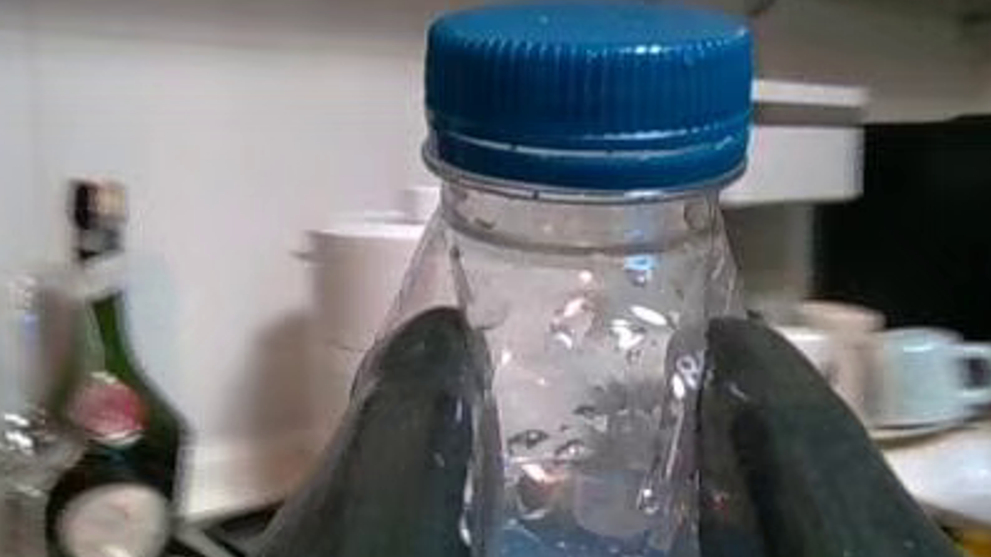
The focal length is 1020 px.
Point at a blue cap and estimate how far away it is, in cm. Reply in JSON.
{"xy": [585, 91], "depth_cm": 8.2}
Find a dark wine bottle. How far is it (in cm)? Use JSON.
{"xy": [106, 423], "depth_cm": 55.7}
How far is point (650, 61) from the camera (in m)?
0.081
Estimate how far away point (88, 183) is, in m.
0.575
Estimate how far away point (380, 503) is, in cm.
6.6
